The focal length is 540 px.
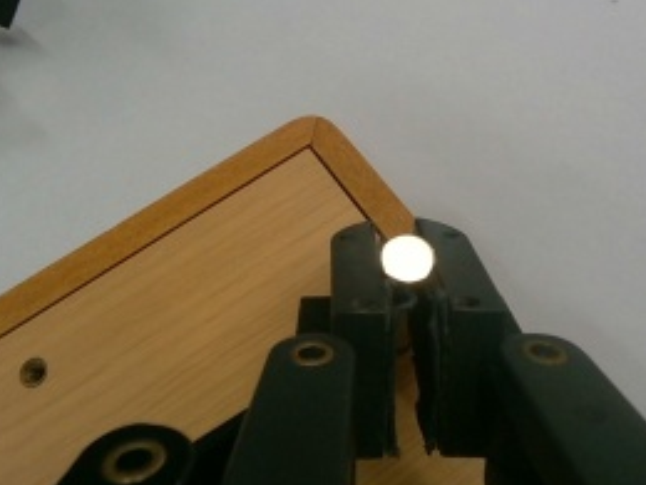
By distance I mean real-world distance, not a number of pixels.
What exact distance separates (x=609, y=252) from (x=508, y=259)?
32mm

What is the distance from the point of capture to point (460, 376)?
0.07 meters

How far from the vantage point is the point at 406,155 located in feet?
0.64

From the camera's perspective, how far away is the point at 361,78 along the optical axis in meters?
0.22

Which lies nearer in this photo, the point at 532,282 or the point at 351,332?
the point at 351,332

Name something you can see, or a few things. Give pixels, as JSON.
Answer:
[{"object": "small round white peg", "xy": [408, 257]}]

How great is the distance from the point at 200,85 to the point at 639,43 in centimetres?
18.5

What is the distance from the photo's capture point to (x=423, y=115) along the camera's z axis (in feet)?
0.68

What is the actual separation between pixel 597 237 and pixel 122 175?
0.17m

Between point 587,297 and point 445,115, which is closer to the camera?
point 587,297

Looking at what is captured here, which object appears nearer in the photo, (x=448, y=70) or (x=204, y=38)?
(x=448, y=70)

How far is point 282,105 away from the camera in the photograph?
8.55 inches

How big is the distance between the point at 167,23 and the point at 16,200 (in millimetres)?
108

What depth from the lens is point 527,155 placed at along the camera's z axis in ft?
0.62

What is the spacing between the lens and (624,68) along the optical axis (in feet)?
0.69

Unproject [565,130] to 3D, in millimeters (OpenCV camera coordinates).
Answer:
(90, -41, 194)

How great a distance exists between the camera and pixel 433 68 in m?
0.22

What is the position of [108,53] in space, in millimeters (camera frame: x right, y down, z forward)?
(-96, -85, 245)
